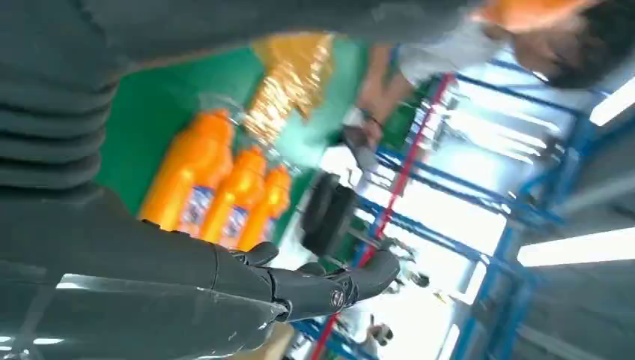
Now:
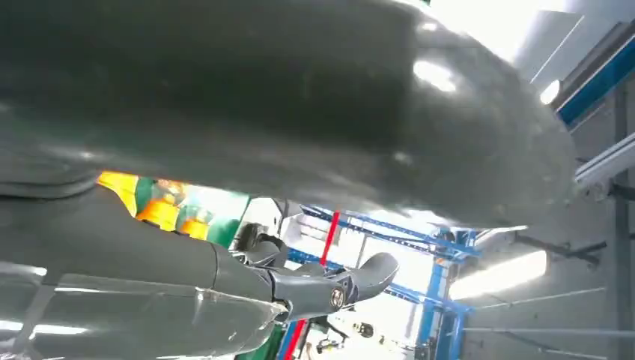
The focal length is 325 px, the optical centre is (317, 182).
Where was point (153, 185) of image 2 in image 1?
[244, 134]
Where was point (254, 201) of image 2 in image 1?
[330, 151]
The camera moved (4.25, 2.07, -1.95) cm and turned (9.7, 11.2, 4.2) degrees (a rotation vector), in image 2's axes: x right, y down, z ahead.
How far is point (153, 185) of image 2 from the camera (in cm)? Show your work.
In image 1: (244, 134)
Lens distortion: small
With the camera's turn undone = (244, 134) rotated by (-9.7, -11.2, -4.2) degrees = (173, 196)
Shift in x = 173 - 153 = 20 px
Pixels from centre = 173 - 317 = -144 px
Depth = (focal length · move right - pixels from centre · move ahead) / shift = (325 · 4.25 - (-144) · (-1.95)) / 20 = (1381.25 - 280.8) / 20 = 1100.45 / 20 = 55.0 cm
